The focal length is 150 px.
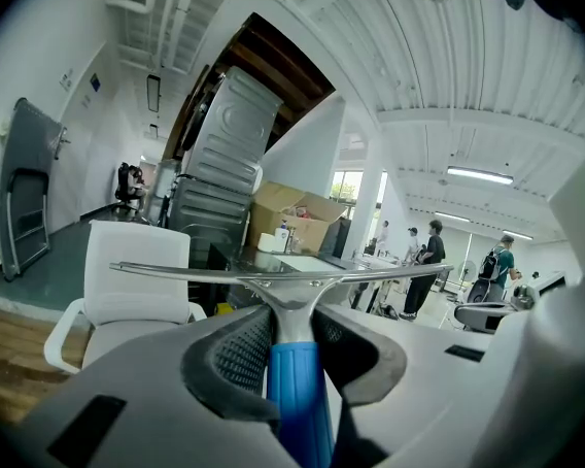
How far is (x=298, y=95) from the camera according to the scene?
1646mm

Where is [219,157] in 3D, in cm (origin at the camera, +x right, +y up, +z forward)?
(-47.0, 49.8, 89.4)

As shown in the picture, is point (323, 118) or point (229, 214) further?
point (323, 118)

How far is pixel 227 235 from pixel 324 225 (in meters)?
0.814

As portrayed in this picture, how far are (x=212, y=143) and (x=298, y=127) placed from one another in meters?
1.843

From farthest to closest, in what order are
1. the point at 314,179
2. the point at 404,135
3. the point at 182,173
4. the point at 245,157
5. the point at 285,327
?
the point at 404,135, the point at 314,179, the point at 245,157, the point at 182,173, the point at 285,327

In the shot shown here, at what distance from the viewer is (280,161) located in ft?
7.683

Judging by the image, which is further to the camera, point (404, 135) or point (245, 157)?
point (404, 135)

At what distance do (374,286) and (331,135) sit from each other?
6.064ft

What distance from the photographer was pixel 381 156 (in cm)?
216.9

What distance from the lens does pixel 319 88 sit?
155.2cm

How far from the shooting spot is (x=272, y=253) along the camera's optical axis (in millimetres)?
928

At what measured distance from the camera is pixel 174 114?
235.2cm

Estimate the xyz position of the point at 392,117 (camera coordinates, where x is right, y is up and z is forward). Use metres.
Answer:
(1.492, 1.728, 1.745)

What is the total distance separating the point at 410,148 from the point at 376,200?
61.29 inches

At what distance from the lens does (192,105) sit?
164.0 cm

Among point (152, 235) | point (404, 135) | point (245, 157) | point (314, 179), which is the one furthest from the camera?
point (404, 135)

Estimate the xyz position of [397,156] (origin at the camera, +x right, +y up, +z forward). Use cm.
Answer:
(231.1, 171.1, 285.5)

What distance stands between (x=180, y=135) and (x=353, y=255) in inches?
118.30

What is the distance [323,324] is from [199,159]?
1.062 m

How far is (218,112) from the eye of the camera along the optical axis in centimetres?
78.8

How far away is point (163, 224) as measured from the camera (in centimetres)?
83.4

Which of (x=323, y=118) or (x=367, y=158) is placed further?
(x=367, y=158)
